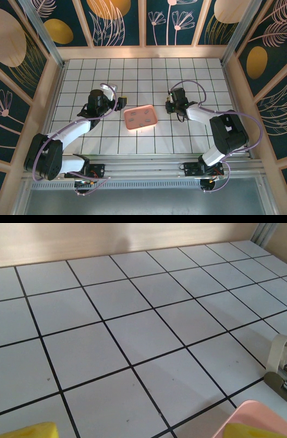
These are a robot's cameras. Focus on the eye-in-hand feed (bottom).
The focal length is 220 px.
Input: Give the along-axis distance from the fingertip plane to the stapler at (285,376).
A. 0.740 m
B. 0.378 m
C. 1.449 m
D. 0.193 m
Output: D
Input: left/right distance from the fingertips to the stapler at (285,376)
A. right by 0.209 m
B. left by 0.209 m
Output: A
